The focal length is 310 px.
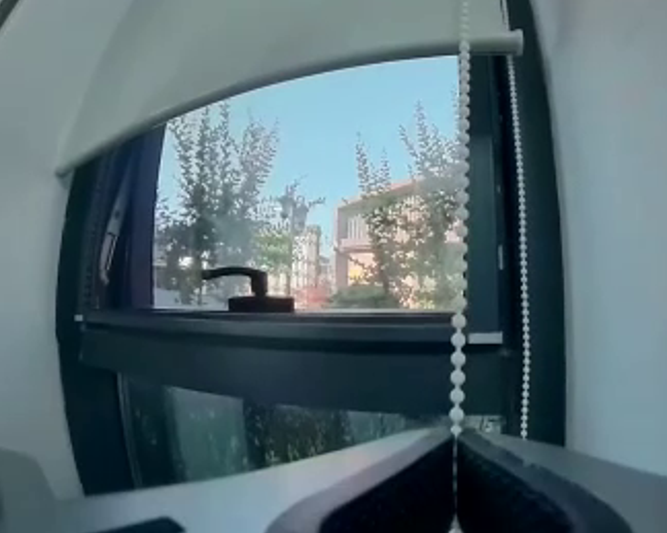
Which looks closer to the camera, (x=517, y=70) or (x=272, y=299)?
(x=517, y=70)

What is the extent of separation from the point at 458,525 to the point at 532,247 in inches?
8.05

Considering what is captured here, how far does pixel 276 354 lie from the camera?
355 millimetres

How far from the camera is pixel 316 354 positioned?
334 millimetres

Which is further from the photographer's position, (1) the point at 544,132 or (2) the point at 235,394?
(2) the point at 235,394

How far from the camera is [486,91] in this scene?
0.928ft

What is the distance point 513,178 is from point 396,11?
22.0 centimetres

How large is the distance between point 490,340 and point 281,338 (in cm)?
22.2

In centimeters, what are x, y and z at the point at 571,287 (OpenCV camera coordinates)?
(17.6, 1.5, 18.7)

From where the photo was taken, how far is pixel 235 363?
381 mm

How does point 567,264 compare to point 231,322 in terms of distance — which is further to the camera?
point 231,322

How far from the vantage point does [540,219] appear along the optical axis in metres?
0.211

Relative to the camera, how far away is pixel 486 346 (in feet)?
0.854

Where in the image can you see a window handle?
(254, 282)

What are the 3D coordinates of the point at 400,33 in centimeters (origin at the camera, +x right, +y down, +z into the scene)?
(4.9, -23.4, 27.3)

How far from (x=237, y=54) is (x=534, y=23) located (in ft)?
1.112

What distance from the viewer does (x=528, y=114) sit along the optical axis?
0.741ft

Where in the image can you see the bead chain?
(458, 379)

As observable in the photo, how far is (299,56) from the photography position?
317 mm
